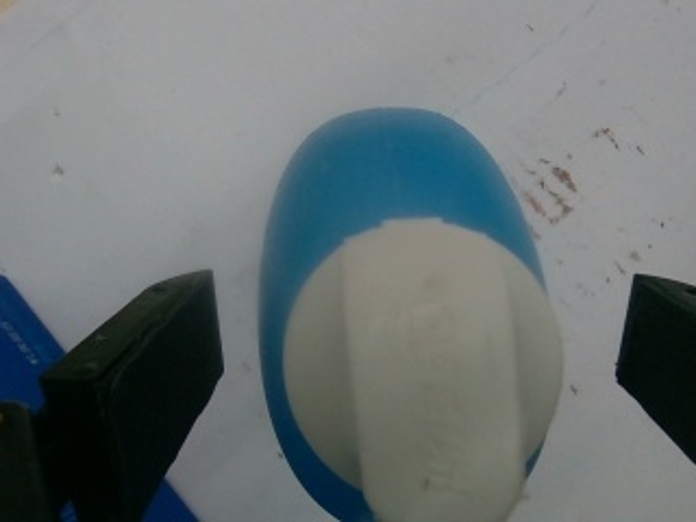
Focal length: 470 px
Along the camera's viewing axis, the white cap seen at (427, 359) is 46 mm out.
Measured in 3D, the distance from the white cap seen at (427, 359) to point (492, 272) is 12 mm.
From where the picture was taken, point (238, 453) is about 239 mm away.
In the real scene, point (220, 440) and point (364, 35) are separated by 225 mm, point to point.
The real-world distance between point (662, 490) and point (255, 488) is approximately 205 mm.
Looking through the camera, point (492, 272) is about 49 mm away.
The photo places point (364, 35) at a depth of 255 mm.
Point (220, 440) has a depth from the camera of 240 mm.
